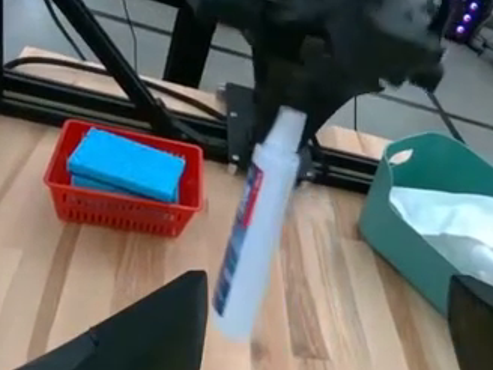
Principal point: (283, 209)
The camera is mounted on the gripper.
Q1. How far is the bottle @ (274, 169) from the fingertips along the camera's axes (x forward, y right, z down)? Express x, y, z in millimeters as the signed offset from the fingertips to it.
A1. (235, -16, -48)

